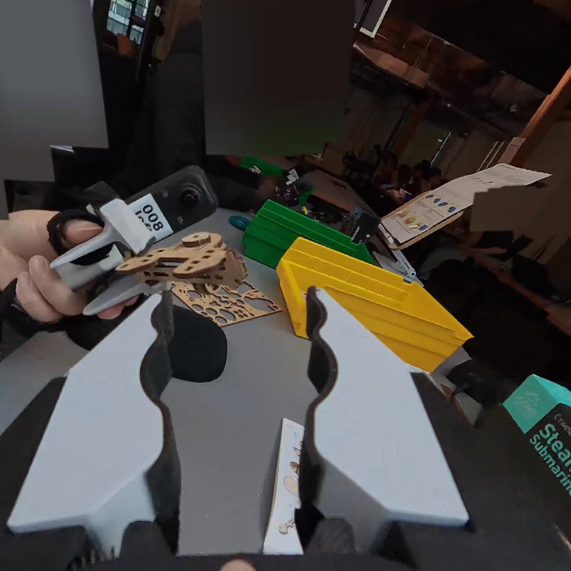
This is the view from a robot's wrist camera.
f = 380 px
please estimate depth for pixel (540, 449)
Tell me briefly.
From where the picture was taken, pixel (540, 449) is about 0.32 m away.
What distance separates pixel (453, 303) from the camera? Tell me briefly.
The z-distance from the camera to pixel (453, 303) is 3.47 m.
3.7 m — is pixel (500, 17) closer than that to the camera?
no
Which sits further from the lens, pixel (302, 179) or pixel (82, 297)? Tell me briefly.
Of the two, pixel (82, 297) and pixel (302, 179), the farther is pixel (302, 179).
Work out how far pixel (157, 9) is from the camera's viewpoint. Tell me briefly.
In this image, the depth of pixel (157, 9) is roughly 1.46 m.
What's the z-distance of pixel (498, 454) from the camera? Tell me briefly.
Relative to the camera, pixel (498, 454) sits at a depth of 0.35 m.
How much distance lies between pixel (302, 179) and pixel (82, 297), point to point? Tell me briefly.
The direct distance between pixel (302, 179) and pixel (82, 297) works out to 1.17 m.
